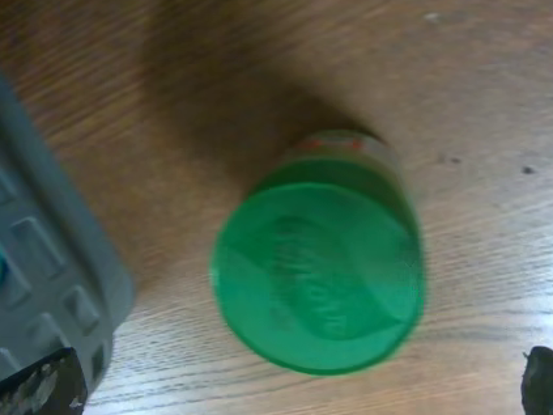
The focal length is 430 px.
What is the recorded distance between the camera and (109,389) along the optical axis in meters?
0.29

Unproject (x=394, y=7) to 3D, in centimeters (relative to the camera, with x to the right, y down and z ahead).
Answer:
(4.8, -8.1, 17.0)

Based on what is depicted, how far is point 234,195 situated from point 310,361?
0.337ft

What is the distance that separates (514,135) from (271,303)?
127 millimetres

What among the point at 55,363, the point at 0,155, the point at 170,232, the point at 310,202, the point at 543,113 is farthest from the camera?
the point at 170,232

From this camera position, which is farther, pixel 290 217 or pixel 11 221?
pixel 11 221

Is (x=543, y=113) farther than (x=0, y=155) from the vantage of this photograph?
No

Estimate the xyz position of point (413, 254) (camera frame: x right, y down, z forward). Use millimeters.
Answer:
(39, 13, 116)

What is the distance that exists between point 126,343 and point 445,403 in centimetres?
19.4

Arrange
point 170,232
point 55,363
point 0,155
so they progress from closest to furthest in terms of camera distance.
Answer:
point 55,363, point 0,155, point 170,232

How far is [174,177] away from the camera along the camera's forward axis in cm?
22.0

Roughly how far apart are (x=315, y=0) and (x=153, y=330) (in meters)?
0.20

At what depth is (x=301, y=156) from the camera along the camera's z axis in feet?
0.47

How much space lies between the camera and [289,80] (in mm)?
190

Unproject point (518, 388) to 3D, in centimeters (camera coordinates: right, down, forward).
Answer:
(13.0, 9.7, 21.6)

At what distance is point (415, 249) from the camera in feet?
0.38

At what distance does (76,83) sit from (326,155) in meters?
0.14

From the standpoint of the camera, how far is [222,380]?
0.26 meters

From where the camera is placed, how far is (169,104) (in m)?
0.21

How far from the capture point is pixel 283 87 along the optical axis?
191 millimetres

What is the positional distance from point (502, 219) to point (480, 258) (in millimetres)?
22

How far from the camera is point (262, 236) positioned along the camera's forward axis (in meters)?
0.12

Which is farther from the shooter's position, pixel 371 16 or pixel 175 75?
pixel 175 75
